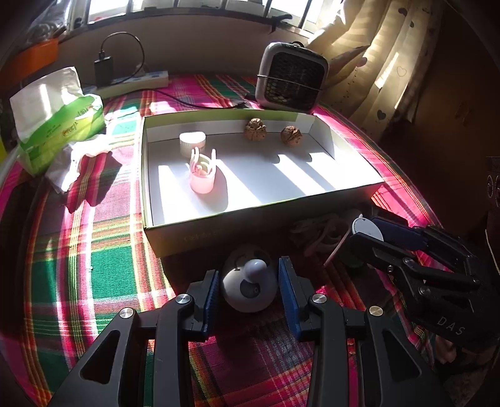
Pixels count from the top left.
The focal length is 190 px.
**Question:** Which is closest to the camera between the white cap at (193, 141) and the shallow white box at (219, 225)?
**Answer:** The shallow white box

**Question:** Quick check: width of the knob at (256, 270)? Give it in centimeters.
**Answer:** 1.3cm

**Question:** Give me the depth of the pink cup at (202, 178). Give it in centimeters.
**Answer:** 14.9cm

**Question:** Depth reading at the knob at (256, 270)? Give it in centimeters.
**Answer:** 10.5cm

